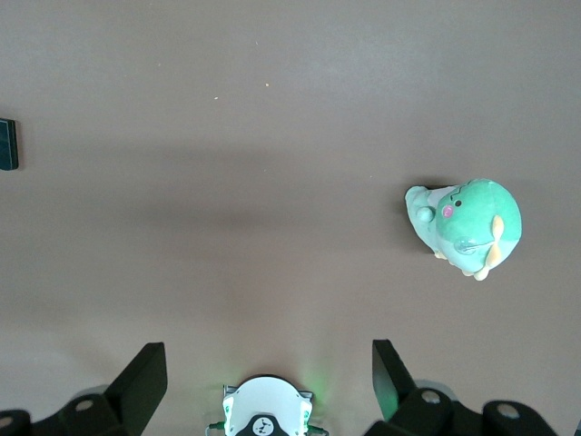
So how much further back is the surface at 418,37 than the surface at 59,421, then (m)?
Around 0.423 metres
Looking at this photo, what's the depth of the surface at 489,362 (m)?
Around 0.711 metres
distance the surface at 501,288 and the surface at 417,370
Measure in m.
Around 0.235 metres
Check whether the distance from the camera to the surface at 417,370 exceeds 0.32 metres.
Yep
Distance, the surface at 489,362 to the surface at 118,312 (m)?
Around 0.754 metres
